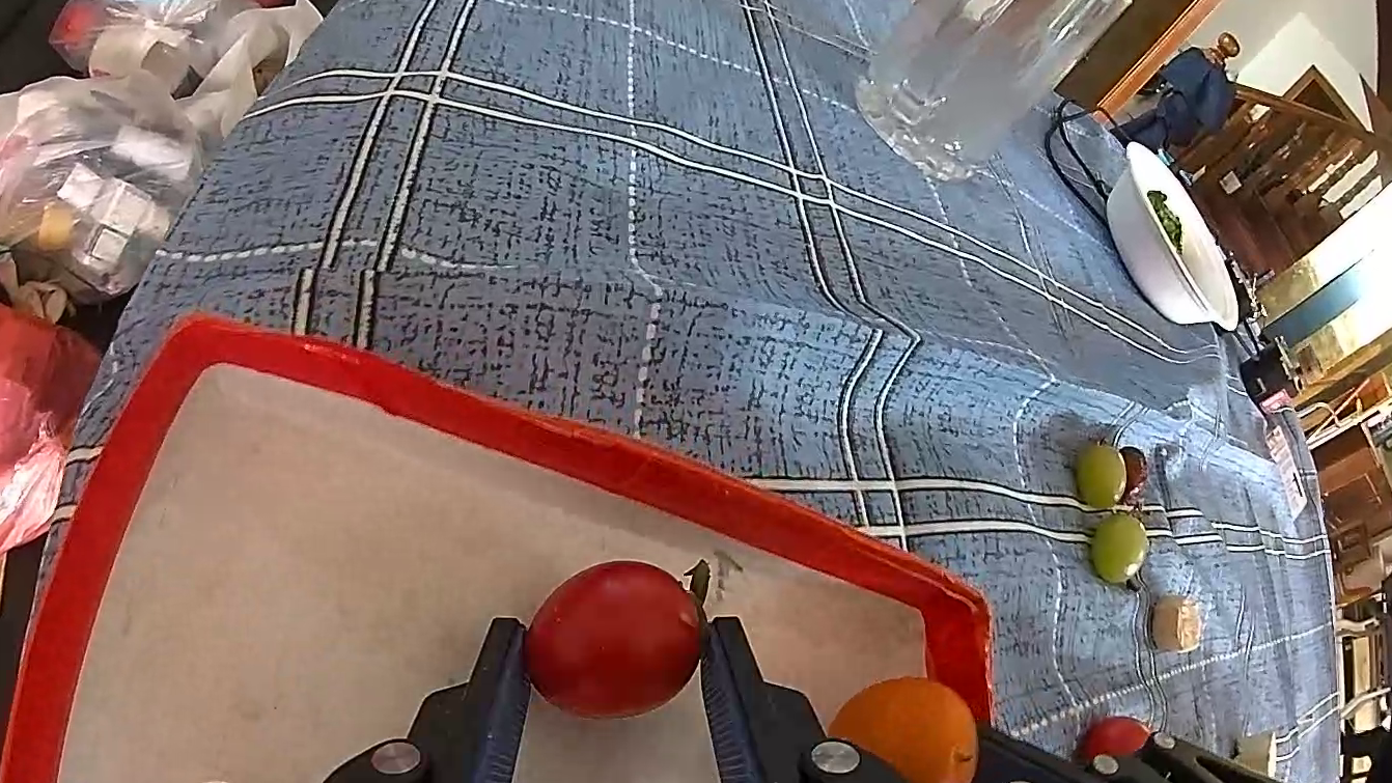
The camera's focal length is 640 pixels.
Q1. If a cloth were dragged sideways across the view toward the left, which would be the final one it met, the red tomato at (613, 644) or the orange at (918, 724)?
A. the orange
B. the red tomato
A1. B. the red tomato

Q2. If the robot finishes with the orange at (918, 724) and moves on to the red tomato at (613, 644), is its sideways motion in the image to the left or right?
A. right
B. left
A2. B. left

